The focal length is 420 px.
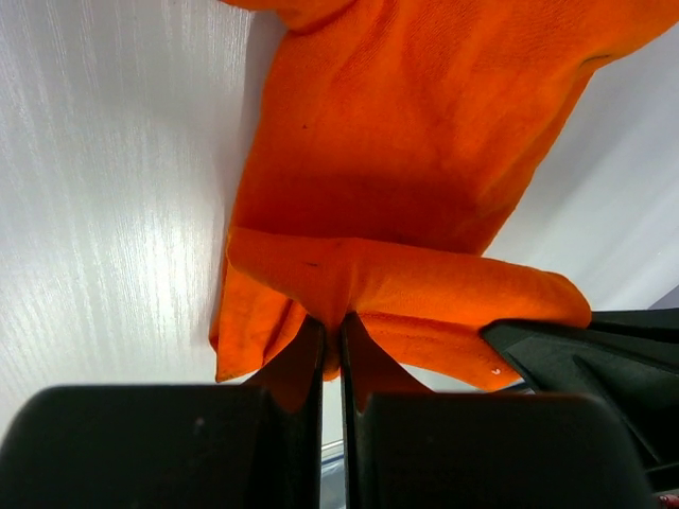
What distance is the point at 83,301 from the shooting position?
16.7cm

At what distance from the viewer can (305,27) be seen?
0.345ft

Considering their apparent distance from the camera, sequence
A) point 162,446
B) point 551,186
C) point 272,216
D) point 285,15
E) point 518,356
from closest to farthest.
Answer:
1. point 162,446
2. point 285,15
3. point 272,216
4. point 518,356
5. point 551,186

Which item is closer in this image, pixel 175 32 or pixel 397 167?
pixel 175 32

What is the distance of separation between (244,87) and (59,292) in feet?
0.355

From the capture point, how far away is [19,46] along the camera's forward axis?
97mm

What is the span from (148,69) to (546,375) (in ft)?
0.613

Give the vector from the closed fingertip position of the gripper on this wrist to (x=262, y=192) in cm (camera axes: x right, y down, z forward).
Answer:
(-2.5, -4.1, 0.1)

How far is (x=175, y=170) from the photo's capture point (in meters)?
0.138

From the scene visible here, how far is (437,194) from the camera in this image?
0.573 ft

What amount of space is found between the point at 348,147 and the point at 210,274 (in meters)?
0.084

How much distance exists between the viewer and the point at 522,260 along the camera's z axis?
11.56 inches

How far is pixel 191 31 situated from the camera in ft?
0.354

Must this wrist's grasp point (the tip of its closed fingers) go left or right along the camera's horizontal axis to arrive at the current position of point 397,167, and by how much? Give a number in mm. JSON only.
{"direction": "right", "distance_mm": 25}

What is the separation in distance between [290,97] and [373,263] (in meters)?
0.059

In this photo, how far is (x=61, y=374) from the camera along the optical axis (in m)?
0.199

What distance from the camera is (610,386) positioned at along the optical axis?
169mm

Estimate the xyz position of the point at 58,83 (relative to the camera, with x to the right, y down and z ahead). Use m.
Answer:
(-0.072, -0.045, 0.106)

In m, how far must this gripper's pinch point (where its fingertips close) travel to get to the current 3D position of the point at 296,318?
0.044

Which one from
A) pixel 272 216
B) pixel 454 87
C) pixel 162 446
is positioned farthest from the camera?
pixel 272 216

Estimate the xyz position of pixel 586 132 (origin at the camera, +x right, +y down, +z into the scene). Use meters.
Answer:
(0.123, -0.062, 0.206)

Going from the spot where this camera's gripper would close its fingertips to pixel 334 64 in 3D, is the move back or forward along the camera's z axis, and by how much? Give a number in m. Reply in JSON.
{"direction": "back", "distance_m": 0.034}

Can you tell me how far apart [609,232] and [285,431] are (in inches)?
13.59

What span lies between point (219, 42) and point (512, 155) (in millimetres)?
111

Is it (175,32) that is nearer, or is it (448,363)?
(175,32)

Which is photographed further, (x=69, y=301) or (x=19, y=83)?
(x=69, y=301)

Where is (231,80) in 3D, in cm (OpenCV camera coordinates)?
(-3.2, -5.2, 12.2)
